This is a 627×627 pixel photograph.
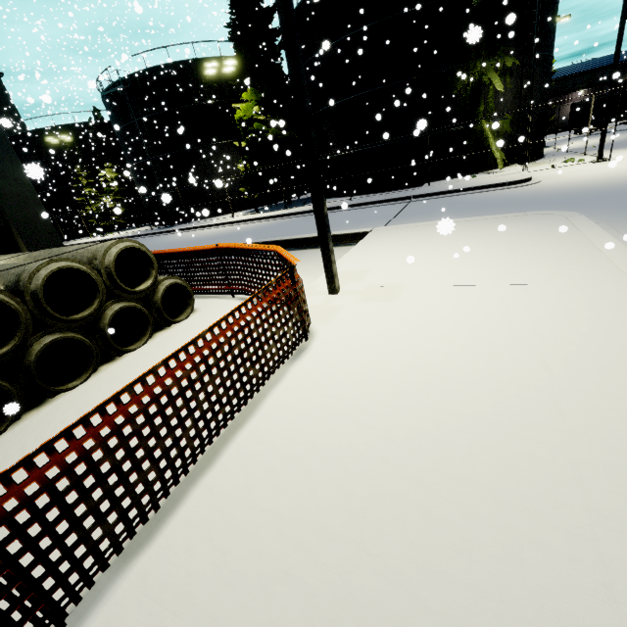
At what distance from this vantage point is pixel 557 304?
13.4 ft

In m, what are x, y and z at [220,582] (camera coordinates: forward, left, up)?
(1.93, 0.57, -1.65)

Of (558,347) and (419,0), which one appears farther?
(419,0)

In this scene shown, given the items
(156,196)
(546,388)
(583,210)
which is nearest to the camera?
(546,388)

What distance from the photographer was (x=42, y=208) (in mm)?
9086

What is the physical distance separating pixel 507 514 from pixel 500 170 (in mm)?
22165

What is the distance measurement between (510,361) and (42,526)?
3.92 m

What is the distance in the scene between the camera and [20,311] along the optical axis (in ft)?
13.7

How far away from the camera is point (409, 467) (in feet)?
7.76

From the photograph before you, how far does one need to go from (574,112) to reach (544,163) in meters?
27.5

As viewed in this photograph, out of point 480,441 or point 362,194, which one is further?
point 362,194

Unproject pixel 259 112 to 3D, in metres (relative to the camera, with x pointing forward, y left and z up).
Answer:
(23.14, 4.01, 14.86)

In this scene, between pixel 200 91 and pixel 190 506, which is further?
pixel 200 91

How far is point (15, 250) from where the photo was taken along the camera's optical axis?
348 inches

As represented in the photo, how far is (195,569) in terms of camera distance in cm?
200

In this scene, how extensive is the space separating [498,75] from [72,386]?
24.6 m

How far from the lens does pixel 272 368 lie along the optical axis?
3764 millimetres

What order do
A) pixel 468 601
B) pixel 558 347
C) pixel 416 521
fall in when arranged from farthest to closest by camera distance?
pixel 558 347 → pixel 416 521 → pixel 468 601

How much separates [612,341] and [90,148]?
49.5 meters

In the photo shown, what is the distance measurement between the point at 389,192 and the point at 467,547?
72.0 ft

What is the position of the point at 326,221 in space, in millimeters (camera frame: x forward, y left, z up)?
(5340, -225, 1560)

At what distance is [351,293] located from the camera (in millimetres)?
5766

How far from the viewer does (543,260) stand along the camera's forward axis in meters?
5.50
